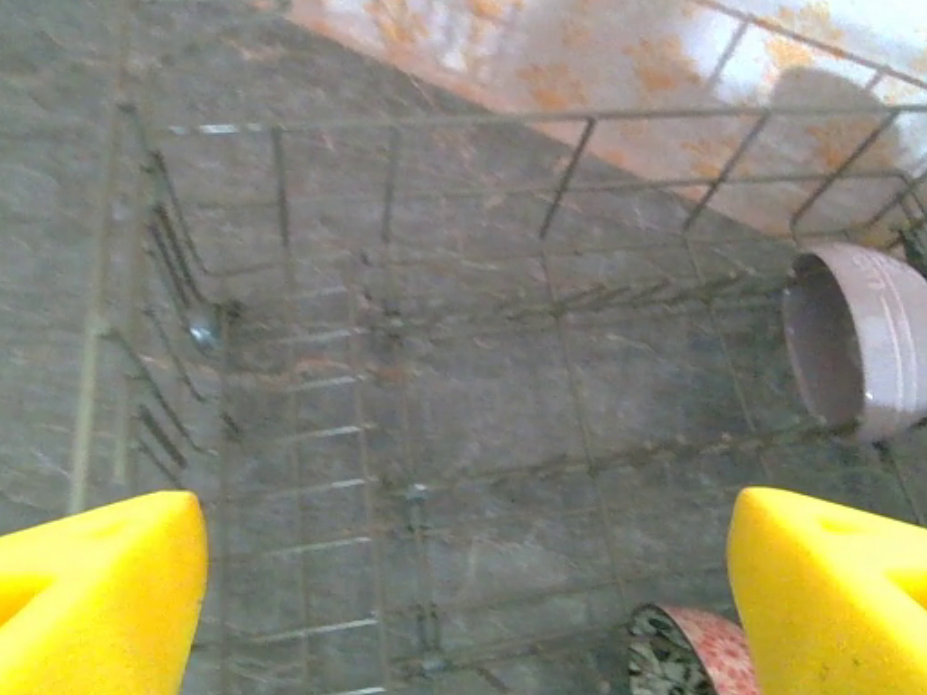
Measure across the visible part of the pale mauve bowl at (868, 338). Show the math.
Actual size ≈ 10.1 cm
Edges: (843, 244), (904, 428)
Size in pixels = √((904 - 843)² + (428 - 244)²) = 194 px
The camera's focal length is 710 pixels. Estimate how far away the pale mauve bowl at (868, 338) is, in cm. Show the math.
Depth = focal length × actual size / size in pixels = 710 × 10.1 / 194 = 37.0 cm
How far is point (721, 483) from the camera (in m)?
0.460
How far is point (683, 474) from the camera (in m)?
0.461
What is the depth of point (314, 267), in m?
0.502
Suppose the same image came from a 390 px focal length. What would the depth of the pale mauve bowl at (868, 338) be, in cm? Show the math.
Depth = focal length × actual size / size in pixels = 390 × 10.1 / 194 = 20.3 cm
